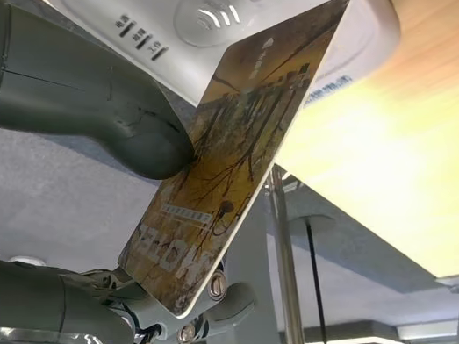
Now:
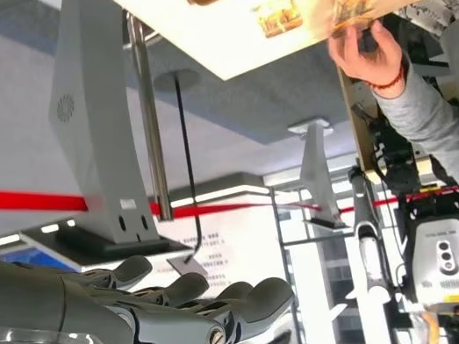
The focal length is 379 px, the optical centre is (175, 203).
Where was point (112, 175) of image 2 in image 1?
[250, 343]
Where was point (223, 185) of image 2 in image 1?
[348, 333]
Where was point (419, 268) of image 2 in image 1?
out of view
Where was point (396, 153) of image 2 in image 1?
out of view
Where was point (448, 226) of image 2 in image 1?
out of view
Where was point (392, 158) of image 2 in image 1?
out of view
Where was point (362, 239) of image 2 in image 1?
out of view
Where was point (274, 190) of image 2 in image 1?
out of view
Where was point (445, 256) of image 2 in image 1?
out of view
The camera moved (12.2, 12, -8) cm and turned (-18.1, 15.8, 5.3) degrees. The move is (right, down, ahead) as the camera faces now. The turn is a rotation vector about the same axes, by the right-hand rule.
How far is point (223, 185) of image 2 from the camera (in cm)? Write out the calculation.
In image 1: (348, 333)
Lens distortion: small
Corrected for the turn = (348, 333) rotated by (18.1, -15.8, -5.3) degrees = (232, 193)
Shift in x = 232 - 223 = 9 px, too small to triangulate
Estimated depth ≈ 524.3 cm
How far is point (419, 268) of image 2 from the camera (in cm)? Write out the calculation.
In image 1: out of view, so can't triangulate
Estimated depth ≈ 159.5 cm
